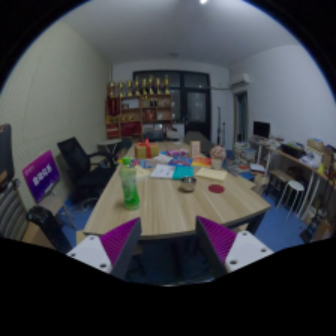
So how far away from us is the green bottle @ column 129, row 185 in this picture?
A. 0.46 meters
B. 0.91 meters
C. 0.33 meters
D. 0.65 meters
A. 0.46 meters
Camera-to-shelf @ column 138, row 108 range?
A. 3.07 meters
B. 1.77 meters
A. 3.07 meters
How far does the small dark cup @ column 186, row 182 lie from the point of view of this shot?
A. 0.67 meters
B. 0.38 meters
C. 0.21 meters
A. 0.67 meters
